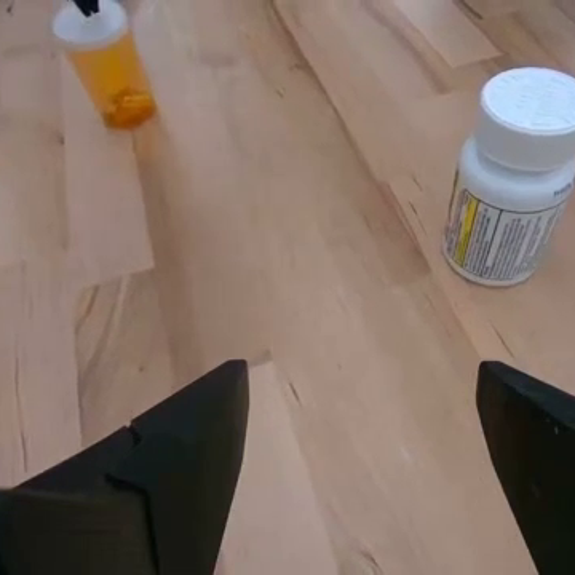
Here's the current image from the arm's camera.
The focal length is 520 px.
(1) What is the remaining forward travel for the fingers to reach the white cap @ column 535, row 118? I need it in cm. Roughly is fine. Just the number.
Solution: 11
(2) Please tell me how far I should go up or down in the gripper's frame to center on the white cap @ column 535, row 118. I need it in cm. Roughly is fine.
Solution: up by 5
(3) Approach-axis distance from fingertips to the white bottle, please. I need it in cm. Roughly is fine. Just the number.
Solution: 11
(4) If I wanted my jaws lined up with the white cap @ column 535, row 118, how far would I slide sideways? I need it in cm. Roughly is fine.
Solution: right by 7
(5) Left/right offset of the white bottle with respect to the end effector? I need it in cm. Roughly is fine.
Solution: right by 7
